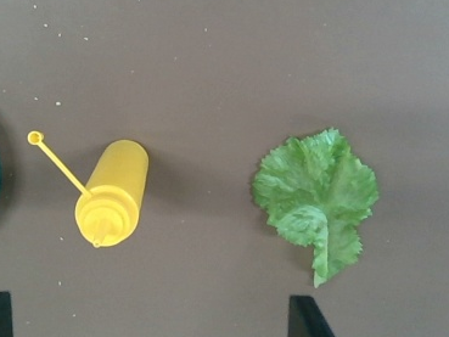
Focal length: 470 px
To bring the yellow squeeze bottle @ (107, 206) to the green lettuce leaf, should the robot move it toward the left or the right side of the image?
right
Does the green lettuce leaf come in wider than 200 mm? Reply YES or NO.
NO
